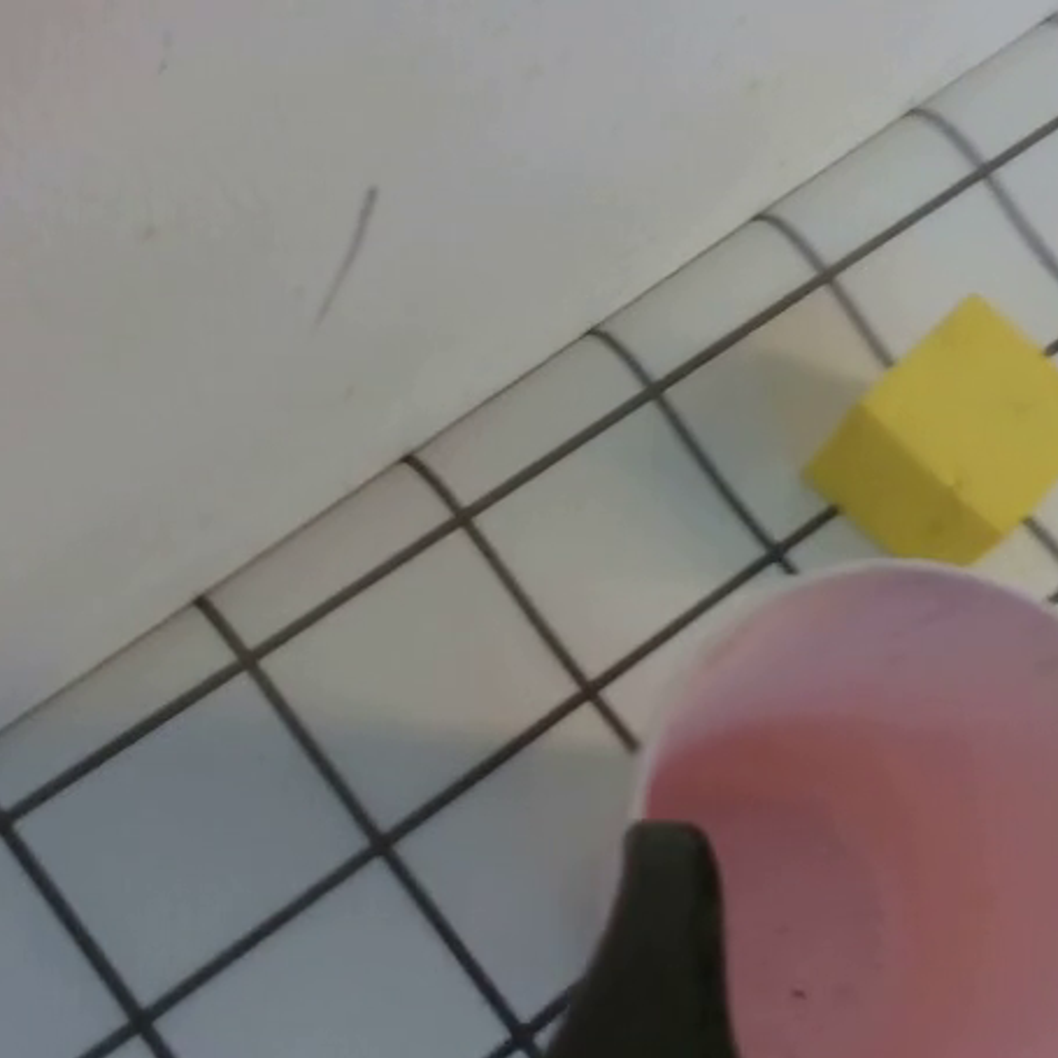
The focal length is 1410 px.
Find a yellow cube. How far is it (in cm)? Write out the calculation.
Position in the image: (961, 429)
Opposite edges: (871, 538), (1043, 348)
Apparent size = √((1043 − 871)² + (538 − 348)²) = 256 px
True size ≈ 4.6 cm
Depth = focal length × true size ÷ apparent size = 1410 × 4.6 ÷ 256 = 25.3 cm
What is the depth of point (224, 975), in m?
0.237
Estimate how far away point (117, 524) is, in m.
0.213
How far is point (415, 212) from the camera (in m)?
0.194
